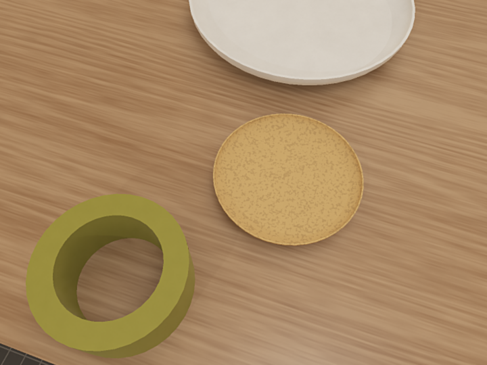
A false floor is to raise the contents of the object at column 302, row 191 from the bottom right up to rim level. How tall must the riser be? Roughly 10 mm
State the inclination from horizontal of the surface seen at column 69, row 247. Roughly 90 deg
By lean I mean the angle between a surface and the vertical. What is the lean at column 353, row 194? Roughly 58 deg
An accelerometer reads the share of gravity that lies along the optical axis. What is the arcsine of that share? Roughly 62 deg
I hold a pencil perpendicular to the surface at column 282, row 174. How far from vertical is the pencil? Roughly 0 deg
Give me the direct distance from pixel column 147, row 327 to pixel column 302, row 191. Roughly 175 mm
